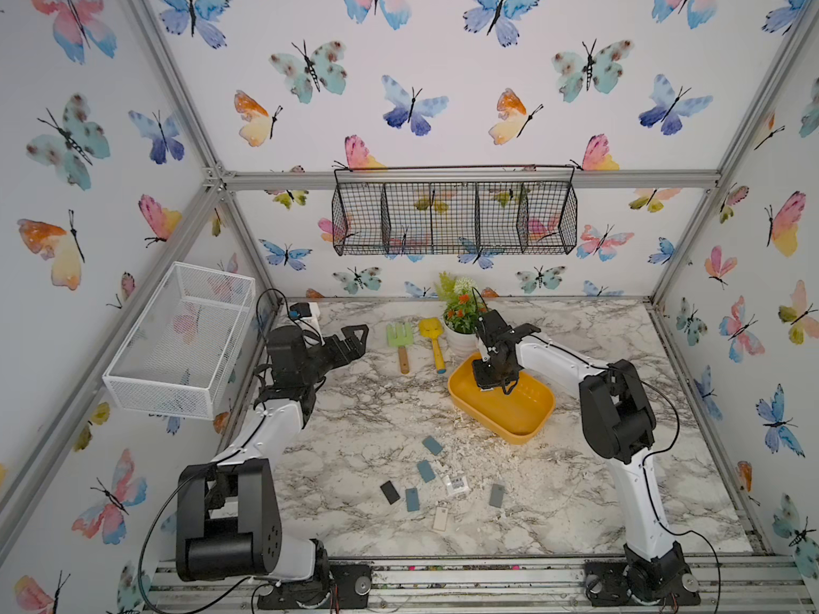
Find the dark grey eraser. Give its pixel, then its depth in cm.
(389, 492), 86.8 cm
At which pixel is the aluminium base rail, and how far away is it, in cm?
(530, 584), 76.7 cm
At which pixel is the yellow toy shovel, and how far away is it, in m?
(432, 328), 1.136 m
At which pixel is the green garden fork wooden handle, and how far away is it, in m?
(400, 337), 1.146 m
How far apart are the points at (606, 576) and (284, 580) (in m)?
0.57
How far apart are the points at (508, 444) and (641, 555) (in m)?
0.35
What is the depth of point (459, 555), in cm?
80.1
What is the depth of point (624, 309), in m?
1.22
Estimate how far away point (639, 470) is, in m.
0.61
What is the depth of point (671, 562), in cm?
65.7
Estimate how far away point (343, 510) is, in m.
0.85
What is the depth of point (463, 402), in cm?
93.6
